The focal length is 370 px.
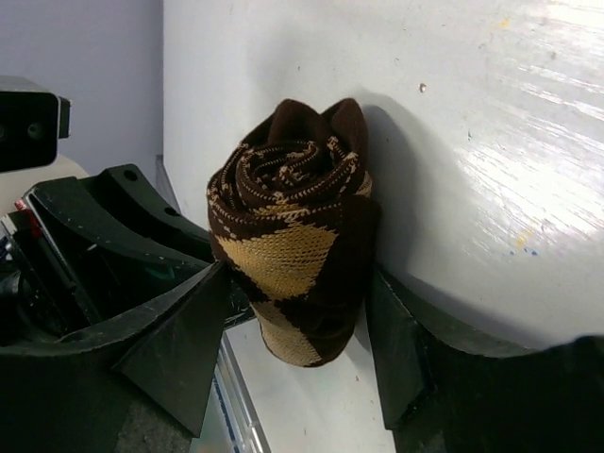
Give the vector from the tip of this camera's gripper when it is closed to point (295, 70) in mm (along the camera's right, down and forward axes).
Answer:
(-2, -98, 42)

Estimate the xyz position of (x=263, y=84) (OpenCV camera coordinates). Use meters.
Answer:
(-0.028, -0.087, 0.229)

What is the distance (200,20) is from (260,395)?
33.3 centimetres

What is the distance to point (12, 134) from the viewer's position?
18.2 centimetres

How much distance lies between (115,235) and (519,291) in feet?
0.548

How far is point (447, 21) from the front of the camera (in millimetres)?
109

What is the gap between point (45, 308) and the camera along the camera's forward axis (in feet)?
0.601

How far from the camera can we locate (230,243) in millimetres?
126

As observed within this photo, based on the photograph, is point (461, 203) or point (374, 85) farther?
point (374, 85)

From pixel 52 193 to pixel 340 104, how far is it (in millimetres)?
140

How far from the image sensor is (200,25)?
13.42 inches

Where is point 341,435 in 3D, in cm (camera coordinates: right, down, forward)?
(1.6, 10.7, 18.8)

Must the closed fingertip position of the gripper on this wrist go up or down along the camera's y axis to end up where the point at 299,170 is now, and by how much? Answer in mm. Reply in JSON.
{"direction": "up", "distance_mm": 37}

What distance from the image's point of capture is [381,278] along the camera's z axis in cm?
12.0

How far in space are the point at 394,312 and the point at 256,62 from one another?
0.648ft

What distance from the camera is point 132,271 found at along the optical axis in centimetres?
18.0

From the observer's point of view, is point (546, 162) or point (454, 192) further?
point (454, 192)

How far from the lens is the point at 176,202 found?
534 mm

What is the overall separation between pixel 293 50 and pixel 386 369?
0.526 ft

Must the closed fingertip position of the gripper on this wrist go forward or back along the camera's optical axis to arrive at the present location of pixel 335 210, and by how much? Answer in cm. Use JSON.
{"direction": "back", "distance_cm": 3.2}

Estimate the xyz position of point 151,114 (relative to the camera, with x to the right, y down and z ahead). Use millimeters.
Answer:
(-259, -180, 604)

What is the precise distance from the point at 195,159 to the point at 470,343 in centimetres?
38.0

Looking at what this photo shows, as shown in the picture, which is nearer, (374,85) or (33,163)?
(374,85)

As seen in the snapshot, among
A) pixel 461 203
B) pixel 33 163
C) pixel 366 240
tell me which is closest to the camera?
pixel 461 203

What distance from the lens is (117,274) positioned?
0.606 ft

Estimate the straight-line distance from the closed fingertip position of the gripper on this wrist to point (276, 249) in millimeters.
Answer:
32

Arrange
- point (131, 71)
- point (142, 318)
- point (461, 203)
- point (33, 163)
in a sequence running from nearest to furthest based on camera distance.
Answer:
point (142, 318) < point (461, 203) < point (33, 163) < point (131, 71)
